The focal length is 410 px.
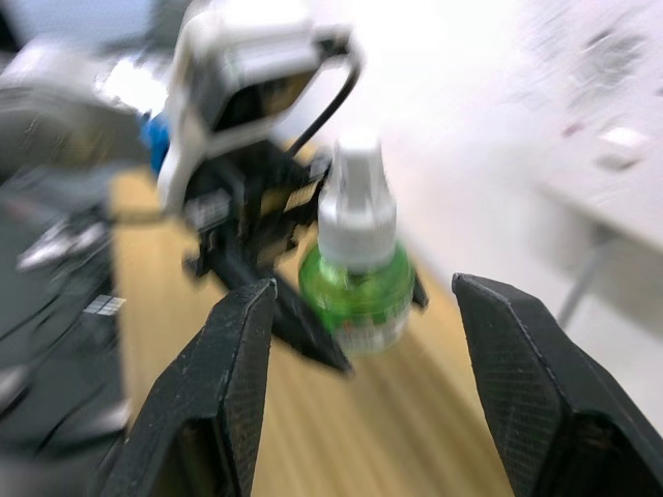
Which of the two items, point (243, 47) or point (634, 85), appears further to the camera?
point (634, 85)

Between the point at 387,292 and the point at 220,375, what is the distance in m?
0.092

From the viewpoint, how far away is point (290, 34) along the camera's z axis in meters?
0.141

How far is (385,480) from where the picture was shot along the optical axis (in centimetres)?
29.1

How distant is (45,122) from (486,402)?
25.7 cm

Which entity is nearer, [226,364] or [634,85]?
[226,364]

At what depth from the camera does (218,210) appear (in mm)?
171

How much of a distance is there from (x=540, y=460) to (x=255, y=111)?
0.453 feet

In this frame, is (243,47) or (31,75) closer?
(243,47)

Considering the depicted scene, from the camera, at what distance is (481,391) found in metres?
0.088

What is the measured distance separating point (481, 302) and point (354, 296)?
0.213 ft

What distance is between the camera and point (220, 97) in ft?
0.446

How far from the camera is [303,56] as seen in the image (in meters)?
0.143

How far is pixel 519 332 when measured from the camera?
0.232ft

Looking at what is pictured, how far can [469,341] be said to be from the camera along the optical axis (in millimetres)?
96

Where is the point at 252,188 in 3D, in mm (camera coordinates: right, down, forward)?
(-34, -25, 169)

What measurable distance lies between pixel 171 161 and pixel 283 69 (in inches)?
2.57

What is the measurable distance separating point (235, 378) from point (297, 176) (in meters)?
0.133

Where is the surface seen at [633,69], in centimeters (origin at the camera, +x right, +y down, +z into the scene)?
(15.8, -9.4, 21.0)

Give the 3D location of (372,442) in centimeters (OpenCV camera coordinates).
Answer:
(3.1, 15.0, 31.2)

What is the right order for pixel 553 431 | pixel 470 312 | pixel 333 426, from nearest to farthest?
pixel 553 431 < pixel 470 312 < pixel 333 426

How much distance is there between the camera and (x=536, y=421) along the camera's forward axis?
0.065m

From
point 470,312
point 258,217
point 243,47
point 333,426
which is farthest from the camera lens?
point 333,426
